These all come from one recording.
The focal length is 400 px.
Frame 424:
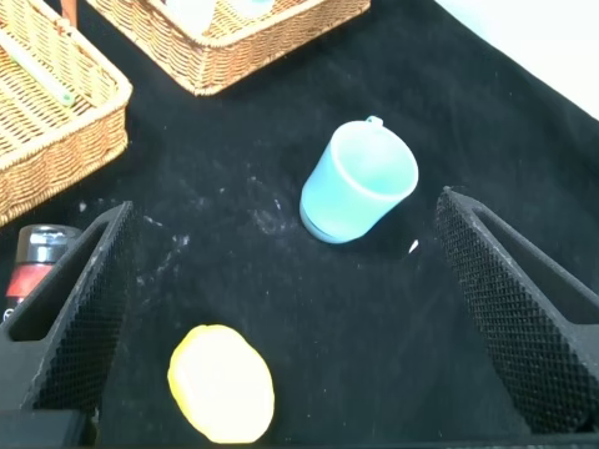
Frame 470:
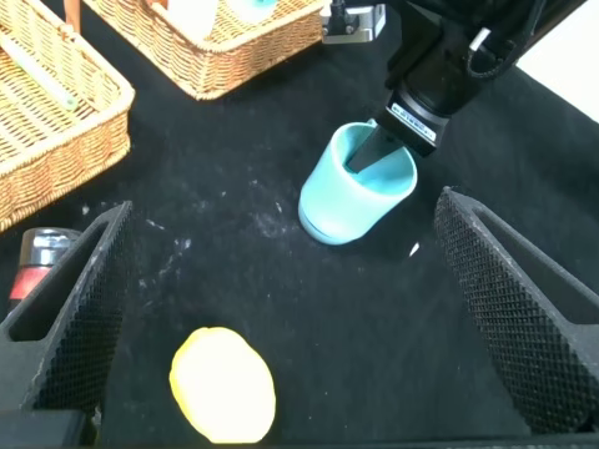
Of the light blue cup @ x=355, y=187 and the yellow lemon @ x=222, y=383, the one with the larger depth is the light blue cup.
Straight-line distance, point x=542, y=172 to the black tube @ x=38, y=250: 60.9 cm.
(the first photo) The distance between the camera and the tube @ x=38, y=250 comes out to 24.7 cm.
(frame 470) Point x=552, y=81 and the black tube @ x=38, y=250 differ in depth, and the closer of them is the black tube @ x=38, y=250.
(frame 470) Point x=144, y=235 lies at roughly 33.4 cm from the camera.
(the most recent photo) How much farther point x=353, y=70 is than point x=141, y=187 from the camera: 21.0 cm.
